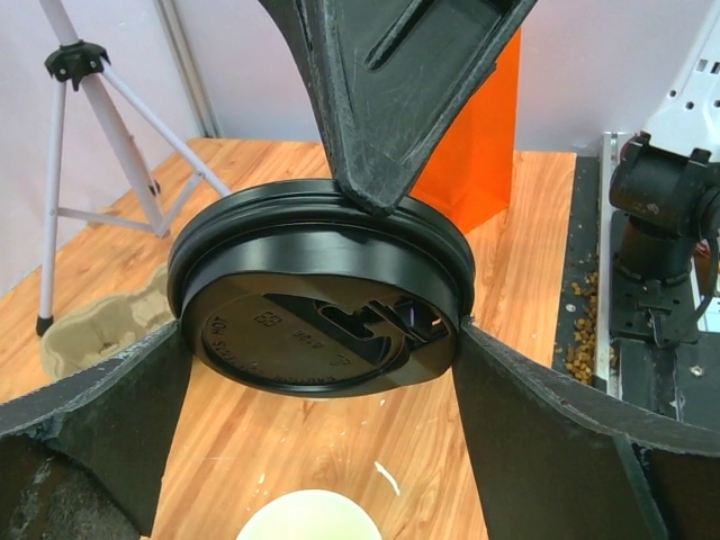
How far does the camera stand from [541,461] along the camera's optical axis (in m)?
0.091

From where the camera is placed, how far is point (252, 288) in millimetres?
111

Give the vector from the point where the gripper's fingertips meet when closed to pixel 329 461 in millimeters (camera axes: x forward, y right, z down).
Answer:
(264, -15, 145)

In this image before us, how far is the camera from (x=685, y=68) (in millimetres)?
408

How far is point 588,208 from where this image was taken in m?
0.636

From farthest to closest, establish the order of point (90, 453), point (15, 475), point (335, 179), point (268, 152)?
1. point (268, 152)
2. point (335, 179)
3. point (90, 453)
4. point (15, 475)

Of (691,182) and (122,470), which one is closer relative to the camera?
(122,470)

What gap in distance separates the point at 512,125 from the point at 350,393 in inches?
20.54

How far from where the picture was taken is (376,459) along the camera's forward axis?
1.344 ft

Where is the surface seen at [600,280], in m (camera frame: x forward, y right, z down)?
(0.533, 0.254, 0.011)

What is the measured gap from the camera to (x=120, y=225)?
68.2cm

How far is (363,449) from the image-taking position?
0.418m

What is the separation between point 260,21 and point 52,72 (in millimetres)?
426

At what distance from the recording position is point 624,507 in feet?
0.218

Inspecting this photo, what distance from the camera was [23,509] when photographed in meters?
0.061

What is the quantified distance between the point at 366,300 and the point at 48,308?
588mm

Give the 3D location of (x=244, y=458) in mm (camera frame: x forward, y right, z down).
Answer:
(422, -103, 167)

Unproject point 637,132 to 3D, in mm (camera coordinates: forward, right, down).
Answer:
(743, 407, -203)

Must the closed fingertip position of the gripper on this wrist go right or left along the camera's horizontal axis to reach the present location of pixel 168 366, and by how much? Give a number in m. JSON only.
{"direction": "left", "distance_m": 0.037}

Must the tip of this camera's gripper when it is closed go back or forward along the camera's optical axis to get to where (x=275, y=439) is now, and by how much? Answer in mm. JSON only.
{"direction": "forward", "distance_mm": 285}

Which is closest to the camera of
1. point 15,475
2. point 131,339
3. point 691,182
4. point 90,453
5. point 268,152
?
point 15,475

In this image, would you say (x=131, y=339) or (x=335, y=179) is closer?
(x=335, y=179)

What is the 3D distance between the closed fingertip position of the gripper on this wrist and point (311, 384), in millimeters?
16

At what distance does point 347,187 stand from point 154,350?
5.9 cm

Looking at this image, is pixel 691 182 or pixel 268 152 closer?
pixel 691 182

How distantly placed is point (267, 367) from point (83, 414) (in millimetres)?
65

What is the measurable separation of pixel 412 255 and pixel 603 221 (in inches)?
22.18
